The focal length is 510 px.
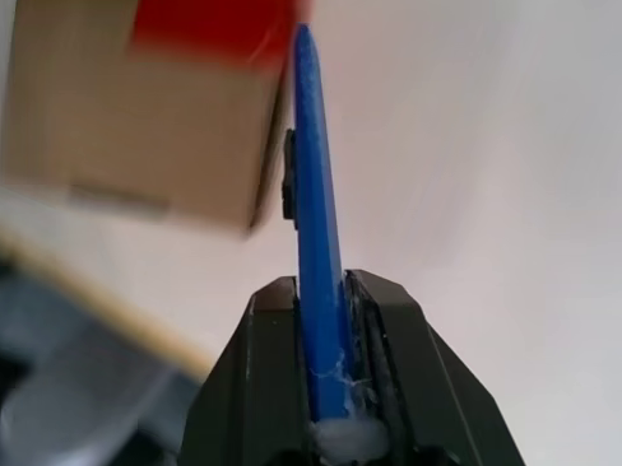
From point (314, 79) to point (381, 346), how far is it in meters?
0.07

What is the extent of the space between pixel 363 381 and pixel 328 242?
0.02 m

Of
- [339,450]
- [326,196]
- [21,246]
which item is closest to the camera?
[339,450]

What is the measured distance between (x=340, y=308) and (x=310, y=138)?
0.04m

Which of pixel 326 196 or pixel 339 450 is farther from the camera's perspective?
pixel 326 196

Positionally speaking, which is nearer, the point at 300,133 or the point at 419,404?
the point at 419,404

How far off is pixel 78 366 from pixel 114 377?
3.2cm

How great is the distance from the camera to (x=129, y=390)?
43.2 centimetres

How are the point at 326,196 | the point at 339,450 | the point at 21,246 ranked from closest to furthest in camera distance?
the point at 339,450 → the point at 326,196 → the point at 21,246

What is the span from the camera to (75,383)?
0.41 metres

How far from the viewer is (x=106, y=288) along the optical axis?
0.24 meters

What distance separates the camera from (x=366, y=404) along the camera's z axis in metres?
0.07

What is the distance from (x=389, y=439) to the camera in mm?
61

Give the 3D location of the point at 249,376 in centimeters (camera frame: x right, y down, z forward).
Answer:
(-0.8, 1.8, 6.3)

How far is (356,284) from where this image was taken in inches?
3.26

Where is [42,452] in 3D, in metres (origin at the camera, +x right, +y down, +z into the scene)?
(-0.214, 0.175, 0.384)

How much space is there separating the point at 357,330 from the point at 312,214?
22 millimetres

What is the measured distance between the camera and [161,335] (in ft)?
0.77

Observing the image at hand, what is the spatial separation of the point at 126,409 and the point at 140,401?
1.7cm

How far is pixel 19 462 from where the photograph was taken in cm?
38.0

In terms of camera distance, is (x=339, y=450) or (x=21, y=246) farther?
(x=21, y=246)

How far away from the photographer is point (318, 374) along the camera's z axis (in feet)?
0.22

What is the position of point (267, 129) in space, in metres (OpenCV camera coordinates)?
(-0.014, -0.033, 0.161)
